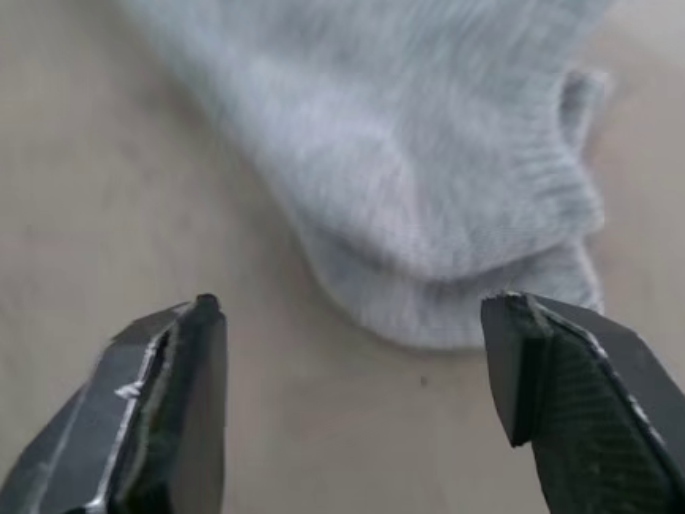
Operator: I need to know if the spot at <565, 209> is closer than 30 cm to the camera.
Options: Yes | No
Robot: Yes
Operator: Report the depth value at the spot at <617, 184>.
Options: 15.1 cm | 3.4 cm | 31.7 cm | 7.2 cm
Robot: 15.1 cm
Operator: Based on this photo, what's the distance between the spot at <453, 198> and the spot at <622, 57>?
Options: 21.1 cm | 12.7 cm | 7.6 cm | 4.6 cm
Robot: 7.6 cm
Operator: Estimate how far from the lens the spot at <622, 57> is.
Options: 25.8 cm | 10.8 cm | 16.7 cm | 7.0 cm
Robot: 16.7 cm
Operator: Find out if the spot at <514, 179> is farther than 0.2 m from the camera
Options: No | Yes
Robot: No
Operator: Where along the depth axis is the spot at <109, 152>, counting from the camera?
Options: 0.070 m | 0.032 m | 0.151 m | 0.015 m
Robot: 0.151 m
